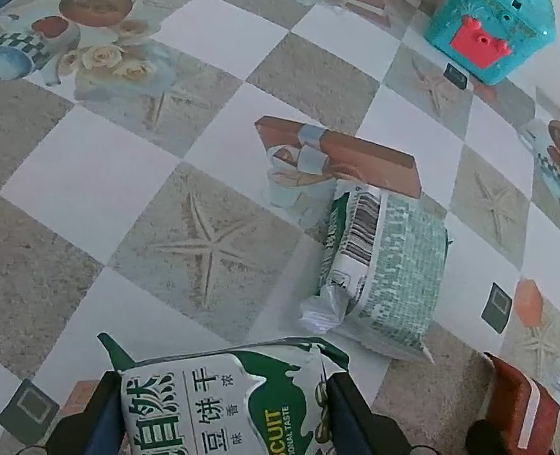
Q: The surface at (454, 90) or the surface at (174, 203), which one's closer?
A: surface at (174, 203)
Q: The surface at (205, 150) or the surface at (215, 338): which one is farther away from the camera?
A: surface at (205, 150)
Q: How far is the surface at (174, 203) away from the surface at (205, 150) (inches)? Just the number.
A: 1.3
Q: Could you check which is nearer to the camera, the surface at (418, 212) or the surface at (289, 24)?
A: surface at (418, 212)
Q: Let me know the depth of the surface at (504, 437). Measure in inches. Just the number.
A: 6.0
